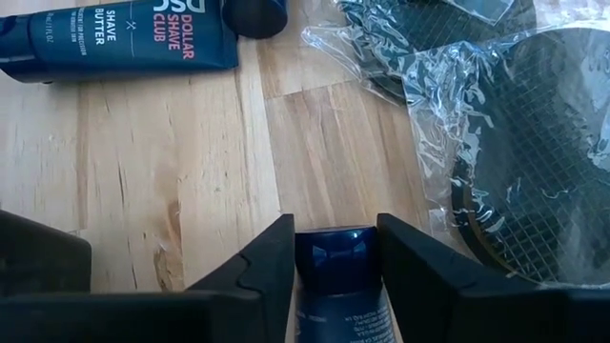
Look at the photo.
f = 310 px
How far laterally do the gripper fingers have to travel to be aligned with the dark blue tube seen at (335, 277)? In meters, please. 0.003 m left
